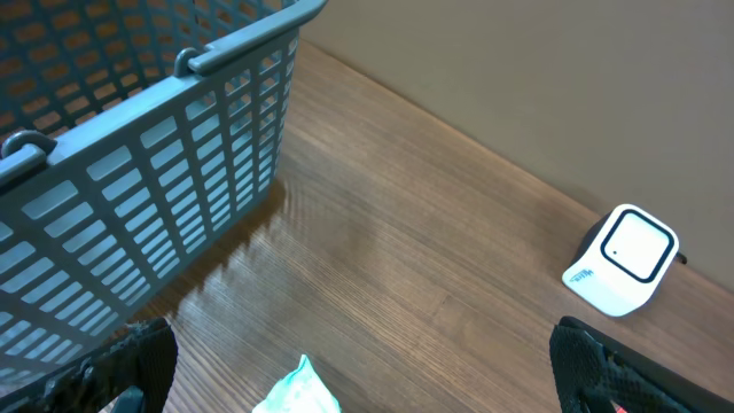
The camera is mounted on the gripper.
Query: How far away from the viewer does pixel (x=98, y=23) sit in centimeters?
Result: 41.7
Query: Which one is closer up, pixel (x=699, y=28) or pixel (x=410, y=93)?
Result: pixel (x=699, y=28)
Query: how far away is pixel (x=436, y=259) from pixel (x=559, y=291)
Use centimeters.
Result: 17.6
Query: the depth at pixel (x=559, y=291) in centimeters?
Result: 50.8
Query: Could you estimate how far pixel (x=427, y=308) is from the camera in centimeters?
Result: 46.3
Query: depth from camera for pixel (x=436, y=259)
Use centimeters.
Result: 50.4
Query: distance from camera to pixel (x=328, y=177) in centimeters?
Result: 54.9
